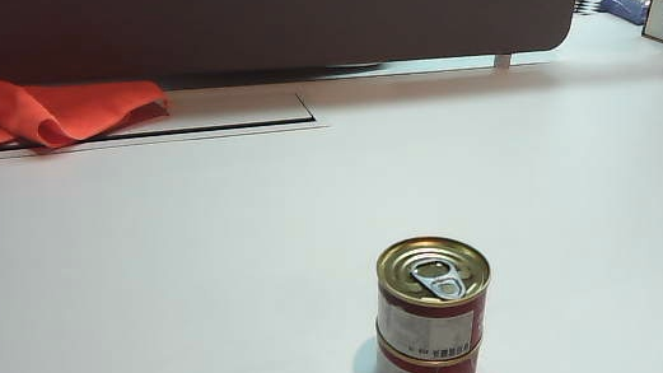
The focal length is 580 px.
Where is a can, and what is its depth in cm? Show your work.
Location: (433, 278)
Edge pixels: (433, 237), (433, 359)
Span in pixels = 359 - 237 = 122 px
Actual span: about 5.8 cm
Depth = focal length * actual span / span in pixels = 580 * 5.8 / 122 = 27.6 cm
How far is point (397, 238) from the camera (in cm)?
42.8
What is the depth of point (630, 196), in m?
0.505
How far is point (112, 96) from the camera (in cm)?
59.7
